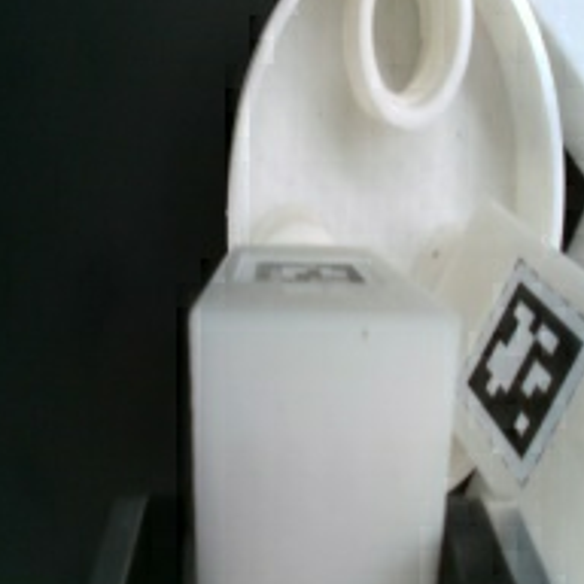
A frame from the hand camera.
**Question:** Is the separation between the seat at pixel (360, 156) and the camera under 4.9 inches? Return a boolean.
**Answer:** false

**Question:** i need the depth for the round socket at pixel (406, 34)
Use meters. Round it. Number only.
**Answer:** 0.16

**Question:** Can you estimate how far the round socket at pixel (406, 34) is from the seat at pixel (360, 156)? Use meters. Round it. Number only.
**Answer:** 0.03

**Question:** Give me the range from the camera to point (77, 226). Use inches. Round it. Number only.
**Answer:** 6

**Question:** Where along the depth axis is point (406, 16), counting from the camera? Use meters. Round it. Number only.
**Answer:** 0.16

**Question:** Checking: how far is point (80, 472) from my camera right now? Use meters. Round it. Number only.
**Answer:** 0.17

